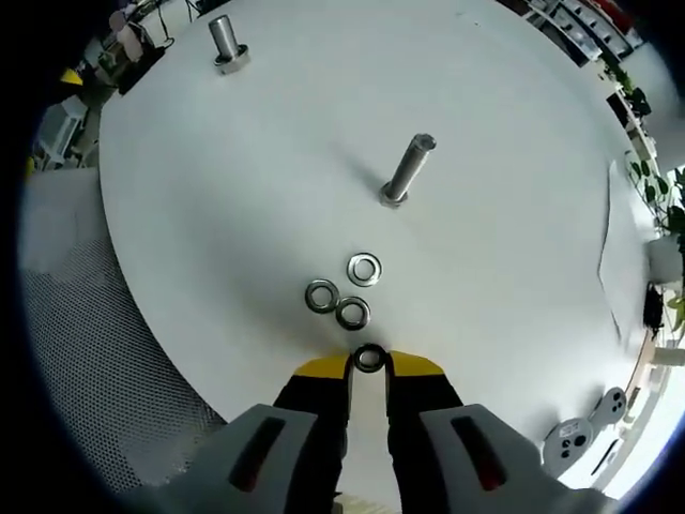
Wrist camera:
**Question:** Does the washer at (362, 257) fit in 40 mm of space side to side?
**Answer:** yep

